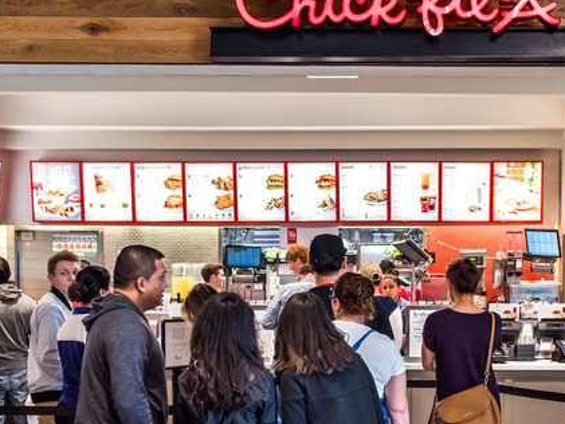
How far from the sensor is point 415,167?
9560 millimetres

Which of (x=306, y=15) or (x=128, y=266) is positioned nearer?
(x=128, y=266)

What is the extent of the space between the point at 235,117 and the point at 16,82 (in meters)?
3.14

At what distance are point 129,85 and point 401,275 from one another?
11.2 feet

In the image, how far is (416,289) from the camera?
8.32 metres

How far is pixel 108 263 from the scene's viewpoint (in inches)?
407

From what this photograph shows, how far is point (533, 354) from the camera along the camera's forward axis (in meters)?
6.92

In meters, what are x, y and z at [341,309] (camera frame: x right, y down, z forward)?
(0.26, 0.43, 4.08)

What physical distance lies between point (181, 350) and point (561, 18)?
9.25ft

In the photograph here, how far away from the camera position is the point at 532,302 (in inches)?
275

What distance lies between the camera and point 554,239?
756 cm

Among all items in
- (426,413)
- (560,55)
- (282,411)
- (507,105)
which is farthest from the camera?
(507,105)

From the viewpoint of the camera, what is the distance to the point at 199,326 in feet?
11.3

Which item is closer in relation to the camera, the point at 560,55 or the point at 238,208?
the point at 560,55

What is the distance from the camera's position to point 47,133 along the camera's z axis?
32.6ft

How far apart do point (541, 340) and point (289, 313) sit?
430 cm

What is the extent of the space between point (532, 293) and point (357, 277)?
12.0 feet

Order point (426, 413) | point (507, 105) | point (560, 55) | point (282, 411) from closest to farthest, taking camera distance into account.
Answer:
point (282, 411)
point (560, 55)
point (426, 413)
point (507, 105)

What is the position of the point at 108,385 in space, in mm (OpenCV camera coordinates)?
(-631, 633, 3446)

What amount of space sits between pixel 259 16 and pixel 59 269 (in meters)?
1.99

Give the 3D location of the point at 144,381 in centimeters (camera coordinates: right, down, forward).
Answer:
(-51, 63, 350)

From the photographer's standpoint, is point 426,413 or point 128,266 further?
point 426,413

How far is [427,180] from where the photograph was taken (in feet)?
31.4
